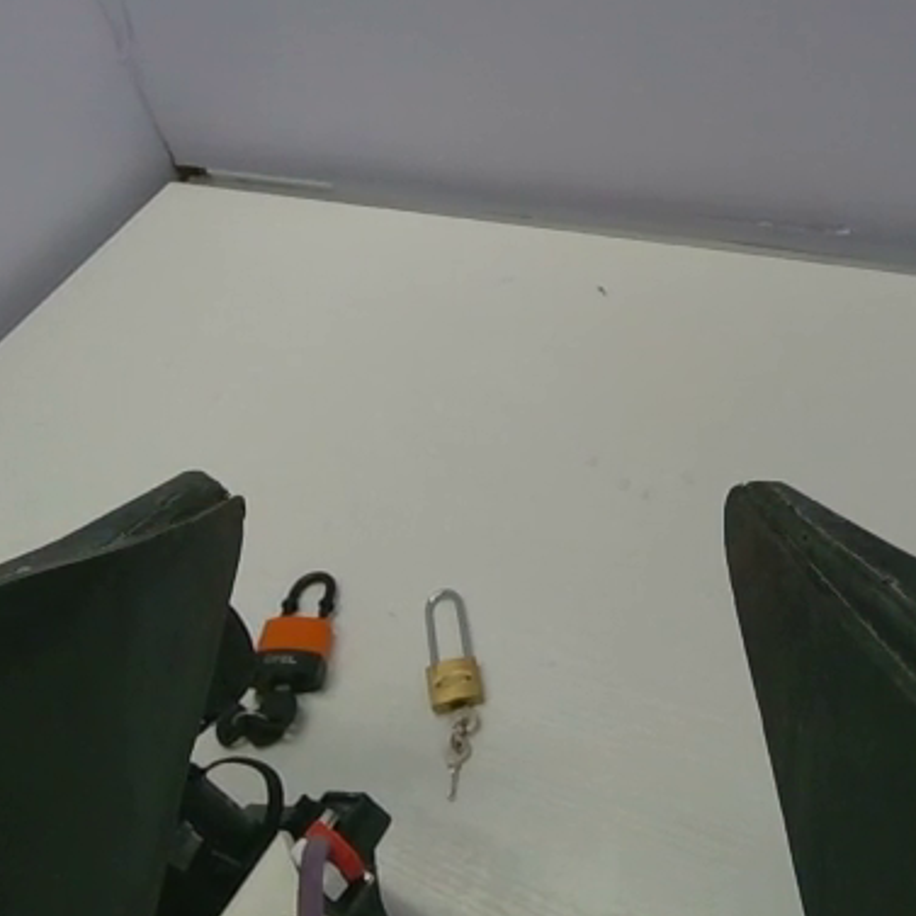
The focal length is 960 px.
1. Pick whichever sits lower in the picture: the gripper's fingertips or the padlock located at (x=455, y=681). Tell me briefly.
In the picture, the padlock located at (x=455, y=681) appears lower than the gripper's fingertips.
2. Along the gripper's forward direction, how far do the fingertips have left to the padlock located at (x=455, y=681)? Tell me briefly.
5.3 inches or so.
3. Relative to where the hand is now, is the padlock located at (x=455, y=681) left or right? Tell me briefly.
My answer: left.
